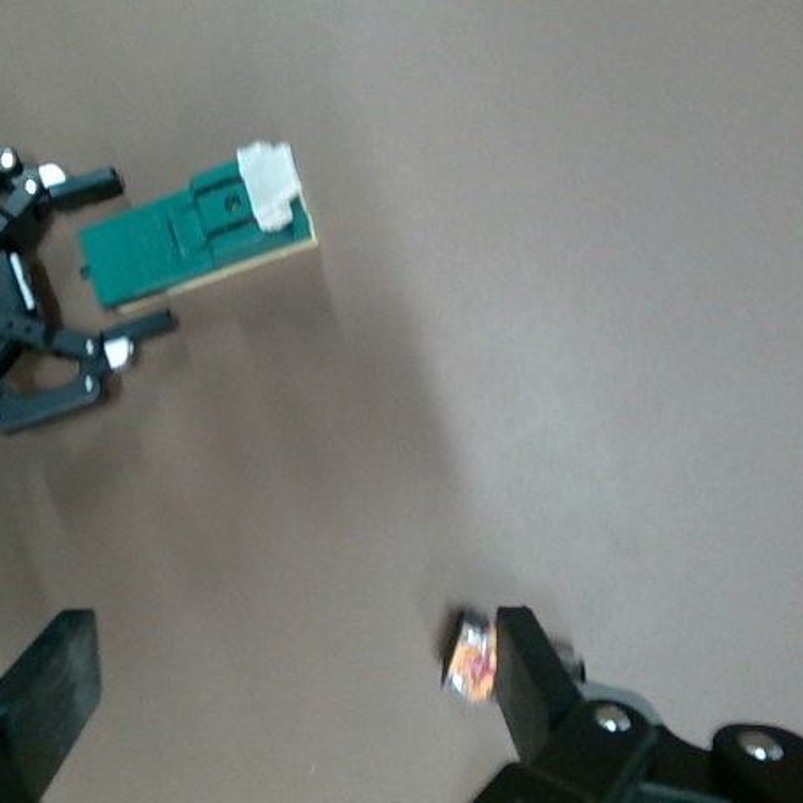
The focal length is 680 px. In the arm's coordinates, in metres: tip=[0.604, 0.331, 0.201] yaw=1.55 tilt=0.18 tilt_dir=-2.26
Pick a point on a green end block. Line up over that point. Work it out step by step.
Green end block: at (191, 238)
Going straight down, the gripper lands at: (370, 488)
Gap right in the image ≈ -0.089 m
Gap up in the image ≈ 0.133 m
Image right, in the arm's axes = (cos(yaw), sin(yaw)) = (cos(1.55), sin(1.55)) = (0.021, 1.000)
Image up, in the arm's axes = (-sin(yaw), cos(yaw)) = (-1.000, 0.021)
Move = gap right × image right + gap up × image up = -0.089 × (0.021, 1.000) + 0.133 × (-1.000, 0.021) = (-0.135, -0.086) m
New position = tip + move = (0.604, 0.331) + (-0.135, -0.086) = (0.469, 0.245) m
Distance to move = √((-0.135)² + (-0.086)²) = 0.160 m
Already lined up (within 0.02 m)? 0.160 ≥ 0.02, so no
